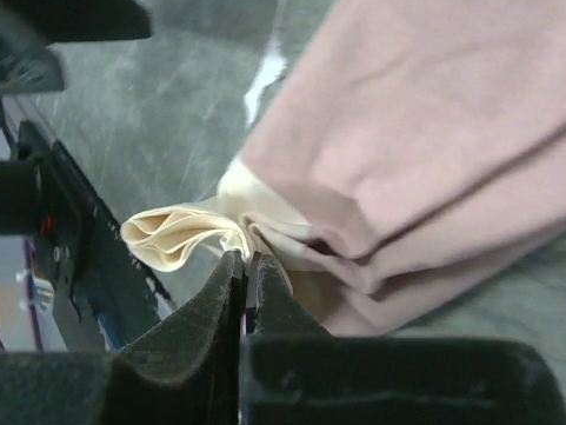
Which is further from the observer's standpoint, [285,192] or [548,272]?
[285,192]

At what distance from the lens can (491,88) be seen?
119 millimetres

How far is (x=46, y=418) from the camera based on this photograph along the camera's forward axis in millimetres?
31

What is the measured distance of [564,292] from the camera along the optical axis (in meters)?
0.12

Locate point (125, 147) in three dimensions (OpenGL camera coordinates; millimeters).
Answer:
(-97, 40, -310)

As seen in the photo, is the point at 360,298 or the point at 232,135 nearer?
the point at 360,298

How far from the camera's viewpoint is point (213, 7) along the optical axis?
0.23m

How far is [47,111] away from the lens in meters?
0.45

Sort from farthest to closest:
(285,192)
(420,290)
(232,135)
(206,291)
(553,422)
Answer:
1. (232,135)
2. (285,192)
3. (420,290)
4. (206,291)
5. (553,422)

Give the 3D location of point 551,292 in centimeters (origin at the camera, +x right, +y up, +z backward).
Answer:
(6.2, -1.8, -11.9)

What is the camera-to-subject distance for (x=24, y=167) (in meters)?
0.40

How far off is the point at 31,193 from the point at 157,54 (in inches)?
7.31

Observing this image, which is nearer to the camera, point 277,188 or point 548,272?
point 548,272

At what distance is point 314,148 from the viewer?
163 millimetres

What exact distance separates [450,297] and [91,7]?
200 mm

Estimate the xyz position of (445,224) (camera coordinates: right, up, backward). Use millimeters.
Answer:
(40, -3, -128)

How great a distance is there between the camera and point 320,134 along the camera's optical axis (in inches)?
6.31

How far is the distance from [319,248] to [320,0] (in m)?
0.09

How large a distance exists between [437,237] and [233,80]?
125 mm

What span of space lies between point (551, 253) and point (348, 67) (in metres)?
0.07

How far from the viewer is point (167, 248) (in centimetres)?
16.5

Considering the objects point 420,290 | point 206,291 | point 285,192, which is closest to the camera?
point 206,291

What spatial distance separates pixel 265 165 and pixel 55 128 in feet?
1.04
